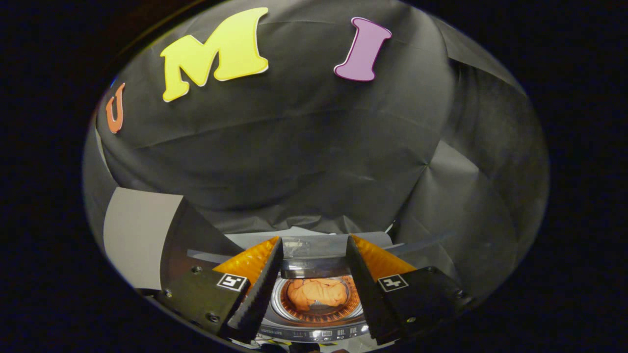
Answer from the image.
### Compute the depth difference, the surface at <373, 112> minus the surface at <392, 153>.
about -0.091 meters

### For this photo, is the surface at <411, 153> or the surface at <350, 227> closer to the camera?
the surface at <411, 153>

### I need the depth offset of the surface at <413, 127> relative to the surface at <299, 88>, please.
about 0.097 meters

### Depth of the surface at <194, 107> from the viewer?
about 0.318 meters

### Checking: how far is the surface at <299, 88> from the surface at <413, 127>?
about 0.421 meters

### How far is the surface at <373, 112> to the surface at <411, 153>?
about 0.234 meters

